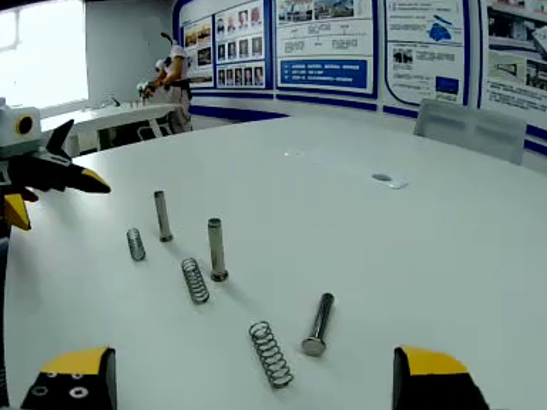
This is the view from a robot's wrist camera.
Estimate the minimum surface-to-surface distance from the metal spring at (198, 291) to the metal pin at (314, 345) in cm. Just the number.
9
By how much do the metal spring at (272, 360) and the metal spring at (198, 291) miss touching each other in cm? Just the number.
5
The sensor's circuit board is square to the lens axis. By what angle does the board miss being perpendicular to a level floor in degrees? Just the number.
24
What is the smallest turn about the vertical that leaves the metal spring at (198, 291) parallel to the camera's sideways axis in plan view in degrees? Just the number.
62
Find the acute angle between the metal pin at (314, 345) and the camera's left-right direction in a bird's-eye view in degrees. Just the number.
69
